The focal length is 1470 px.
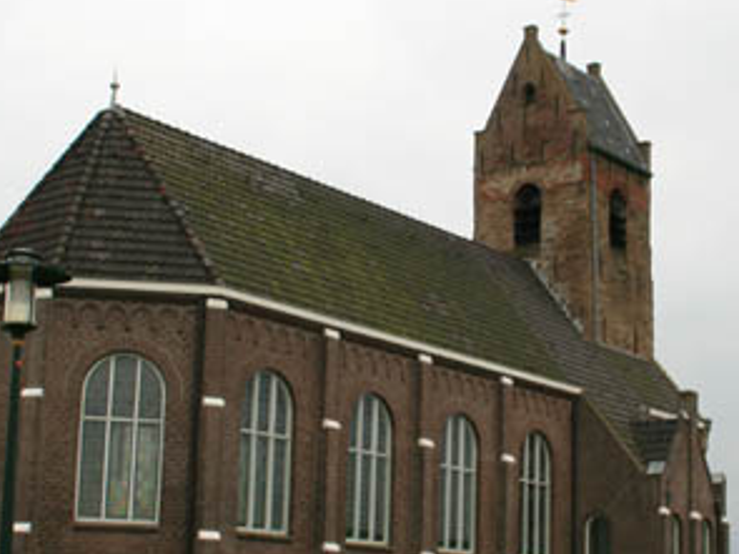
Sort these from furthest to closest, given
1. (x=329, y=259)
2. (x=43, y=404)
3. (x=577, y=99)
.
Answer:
(x=577, y=99) → (x=329, y=259) → (x=43, y=404)

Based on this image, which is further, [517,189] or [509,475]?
[517,189]

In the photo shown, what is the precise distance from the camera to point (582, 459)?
155 feet

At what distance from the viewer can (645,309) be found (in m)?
57.1

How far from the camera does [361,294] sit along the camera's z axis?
40.2 meters

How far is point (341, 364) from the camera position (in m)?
37.6

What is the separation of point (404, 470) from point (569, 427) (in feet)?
33.0

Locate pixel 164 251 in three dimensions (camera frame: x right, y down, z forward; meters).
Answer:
(-4.74, -0.58, 34.43)

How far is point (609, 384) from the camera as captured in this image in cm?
5071

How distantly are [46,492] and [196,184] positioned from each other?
9.31 m

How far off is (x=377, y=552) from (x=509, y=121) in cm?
2414

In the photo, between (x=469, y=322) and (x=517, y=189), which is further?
(x=517, y=189)

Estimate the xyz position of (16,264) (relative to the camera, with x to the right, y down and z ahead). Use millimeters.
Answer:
(-3333, -117, 14158)

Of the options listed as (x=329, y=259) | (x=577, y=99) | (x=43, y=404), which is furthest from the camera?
(x=577, y=99)

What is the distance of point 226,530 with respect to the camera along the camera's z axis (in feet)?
108

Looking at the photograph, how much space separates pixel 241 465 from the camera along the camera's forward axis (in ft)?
114

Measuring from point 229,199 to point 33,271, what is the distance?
24.5m

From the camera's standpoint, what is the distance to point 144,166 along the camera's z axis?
1428 inches

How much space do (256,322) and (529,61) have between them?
1005 inches

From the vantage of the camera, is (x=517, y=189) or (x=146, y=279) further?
(x=517, y=189)

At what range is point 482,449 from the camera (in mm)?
43070

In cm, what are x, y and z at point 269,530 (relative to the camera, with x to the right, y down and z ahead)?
(-235, 598, 3493)

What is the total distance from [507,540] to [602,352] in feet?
39.5
